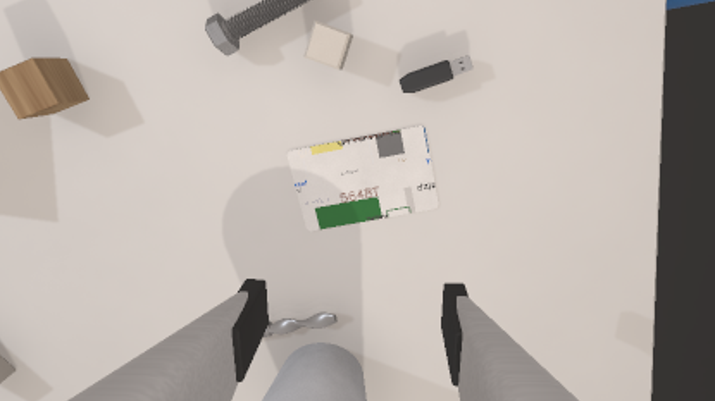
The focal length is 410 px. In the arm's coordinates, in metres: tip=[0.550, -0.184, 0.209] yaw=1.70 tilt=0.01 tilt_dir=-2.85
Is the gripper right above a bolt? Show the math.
Bolt: pixel (261, 14)
Spot straight below the gripper: (370, 194)
Error right in the picture ≈ -0.058 m
Error up in the picture ≈ 0.103 m
Picture right, in the arm's axes = (cos(yaw), sin(yaw)) = (cos(1.70), sin(1.70)) = (-0.129, 0.992)
Picture up, in the arm's axes = (-sin(yaw), cos(yaw)) = (-0.992, -0.129)
Move = error right · picture right + error up · picture up = -0.058 · (-0.129, 0.992) + 0.103 · (-0.992, -0.129) = (-0.095, -0.071) m
Target = tip + move = (0.550, -0.184) + (-0.095, -0.071) = (0.455, -0.255) m
Distance to move = √((-0.095)² + (-0.071)²) = 0.119 m
Lined up (within 0.02 m)? 0.119 ≥ 0.02, so no
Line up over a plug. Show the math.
Plug: pixel (435, 74)
Spot straight below the gripper: (370, 194)
Error right in the picture ≈ 0.036 m
Error up in the picture ≈ 0.074 m
Picture right, in the arm's axes = (cos(yaw), sin(yaw)) = (cos(1.70), sin(1.70)) = (-0.129, 0.992)
Picture up, in the arm's axes = (-sin(yaw), cos(yaw)) = (-0.992, -0.129)
Move = error right · picture right + error up · picture up = 0.036 · (-0.129, 0.992) + 0.074 · (-0.992, -0.129) = (-0.078, 0.026) m
Target = tip + move = (0.550, -0.184) + (-0.078, 0.026) = (0.472, -0.158) m
Distance to move = √((-0.078)² + 0.026²) = 0.082 m
Lined up to begin with (within 0.02 m)? 0.082 ≥ 0.02, so no
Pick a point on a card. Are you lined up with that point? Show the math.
Card: pixel (364, 178)
Spot straight below the gripper: (370, 194)
Error right in the picture ≈ -0.005 m
Error up in the picture ≈ 0.011 m
Picture right, in the arm's axes = (cos(yaw), sin(yaw)) = (cos(1.70), sin(1.70)) = (-0.129, 0.992)
Picture up, in the arm's axes = (-sin(yaw), cos(yaw)) = (-0.992, -0.129)
Move = error right · picture right + error up · picture up = -0.005 · (-0.129, 0.992) + 0.011 · (-0.992, -0.129) = (-0.010, -0.006) m
Target = tip + move = (0.550, -0.184) + (-0.010, -0.006) = (0.540, -0.190) m
Distance to move = √((-0.010)² + (-0.006)²) = 0.012 m
Lined up (within 0.02 m)? 0.012 < 0.02, so yes
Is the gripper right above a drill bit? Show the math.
Drill bit: pixel (293, 326)
Spot straight below the gripper: (370, 194)
Error right in the picture ≈ -0.051 m
Error up in the picture ≈ -0.092 m
Picture right, in the arm's axes = (cos(yaw), sin(yaw)) = (cos(1.70), sin(1.70)) = (-0.129, 0.992)
Picture up, in the arm's axes = (-sin(yaw), cos(yaw)) = (-0.992, -0.129)
Move = error right · picture right + error up · picture up = -0.051 · (-0.129, 0.992) + (-0.092) · (-0.992, -0.129) = (0.098, -0.039) m
Target = tip + move = (0.550, -0.184) + (0.098, -0.039) = (0.648, -0.223) m
Distance to move = √(0.098² + (-0.039)²) = 0.105 m
Lined up (within 0.02 m)? 0.105 ≥ 0.02, so no
